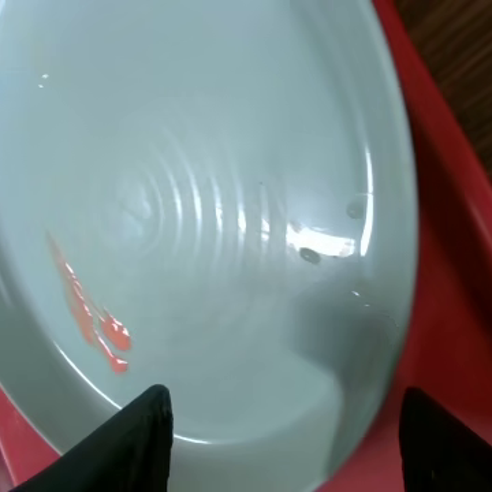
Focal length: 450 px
Q1. Are the fingertips left or right of the white plate at (170,135) from this viewpoint?
A: left B: right
A1. B: right

Q2. If the goal is to widen the gap to the white plate at (170,135), should the gripper travel up or down in the image?
A: up B: down
A2. B: down

Q3. Picture the gripper moving 2 cm forward the way it points: would its fingertips end up past the white plate at (170,135)?
A: Yes B: No
A3. B: No

